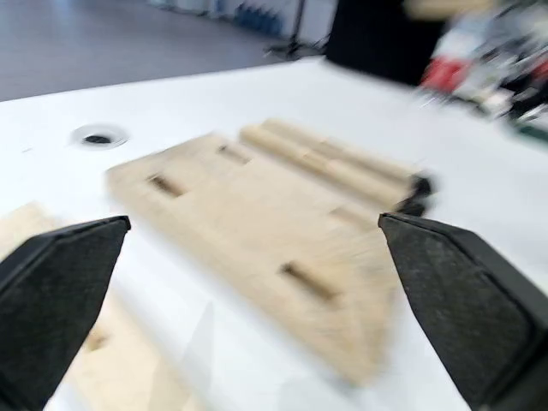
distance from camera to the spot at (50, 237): 62mm
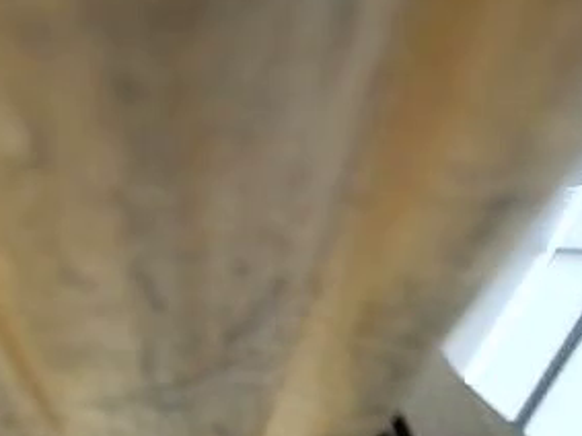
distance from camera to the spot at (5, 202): 42mm
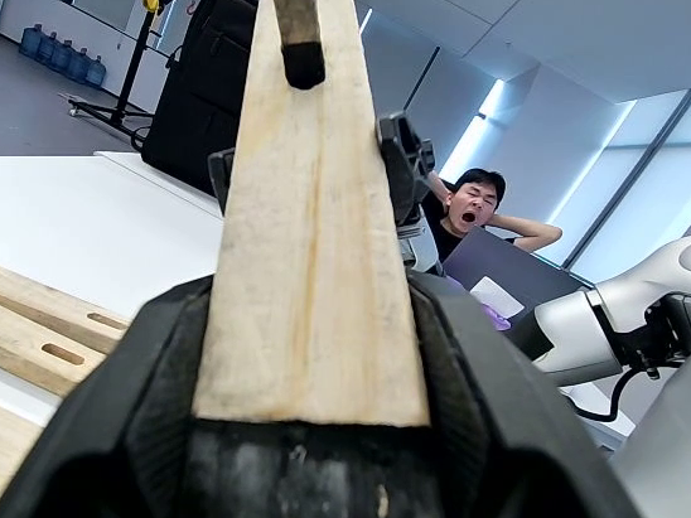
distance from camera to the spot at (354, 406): 64mm
